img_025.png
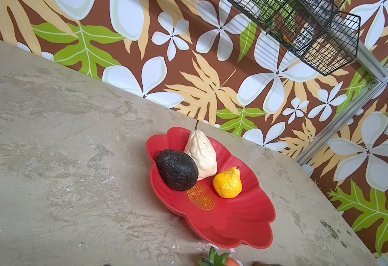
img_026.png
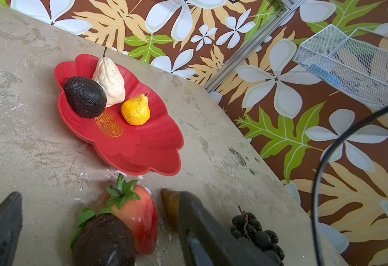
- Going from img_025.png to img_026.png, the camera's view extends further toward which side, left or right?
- right
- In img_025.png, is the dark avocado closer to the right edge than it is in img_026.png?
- yes
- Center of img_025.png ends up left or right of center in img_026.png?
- left
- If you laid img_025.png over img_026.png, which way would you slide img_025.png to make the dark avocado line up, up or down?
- up
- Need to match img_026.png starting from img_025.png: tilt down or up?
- down
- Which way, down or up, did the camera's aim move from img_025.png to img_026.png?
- down
